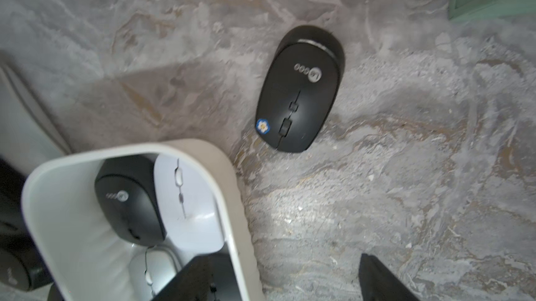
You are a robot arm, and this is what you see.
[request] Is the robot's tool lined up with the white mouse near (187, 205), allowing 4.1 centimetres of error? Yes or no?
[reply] no
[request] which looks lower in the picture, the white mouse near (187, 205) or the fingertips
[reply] the fingertips
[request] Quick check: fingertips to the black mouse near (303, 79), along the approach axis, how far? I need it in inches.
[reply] 3.9 inches
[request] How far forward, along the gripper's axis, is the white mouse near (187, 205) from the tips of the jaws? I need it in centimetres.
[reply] 8.7 centimetres
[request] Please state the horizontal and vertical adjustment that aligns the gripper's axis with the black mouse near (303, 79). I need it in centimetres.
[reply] 1.1 centimetres to the right, then 6.0 centimetres up
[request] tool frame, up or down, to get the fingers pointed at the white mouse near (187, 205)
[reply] down
